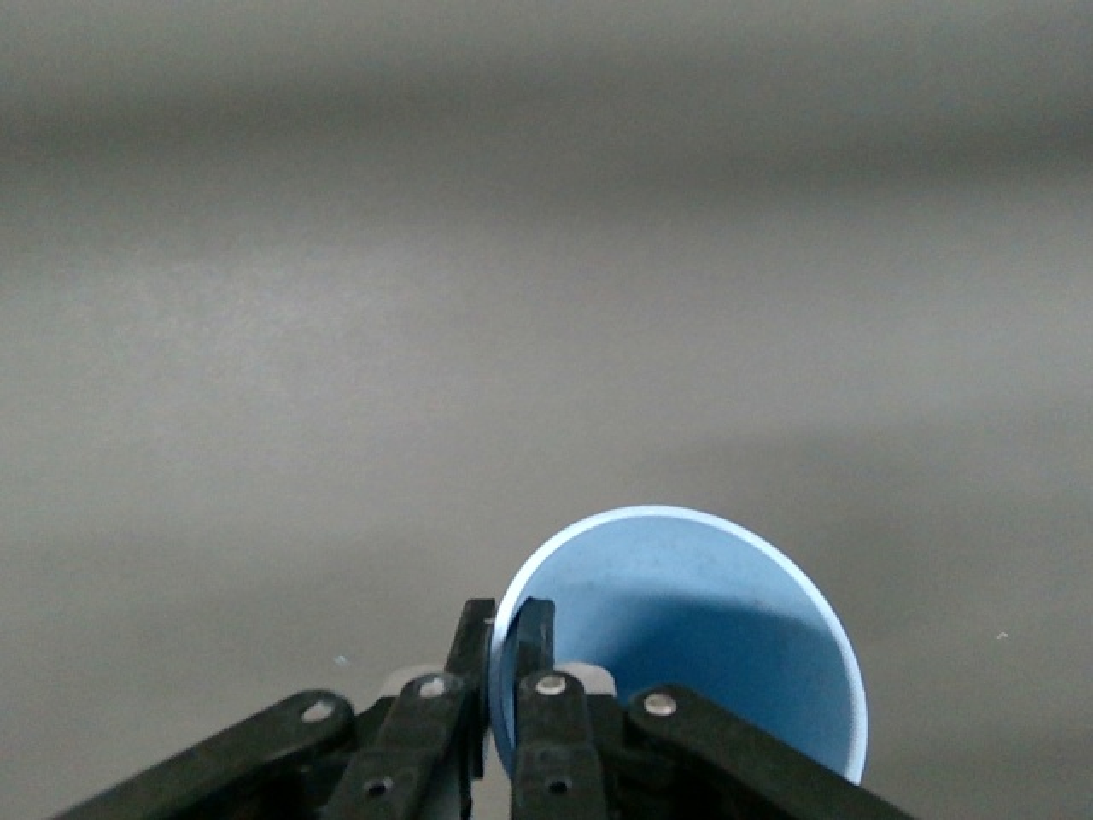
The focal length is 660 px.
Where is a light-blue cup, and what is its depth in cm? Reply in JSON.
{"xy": [670, 593], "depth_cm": 17.9}
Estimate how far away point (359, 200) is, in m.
0.413
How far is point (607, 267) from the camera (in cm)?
41.6
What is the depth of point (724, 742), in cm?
10.2
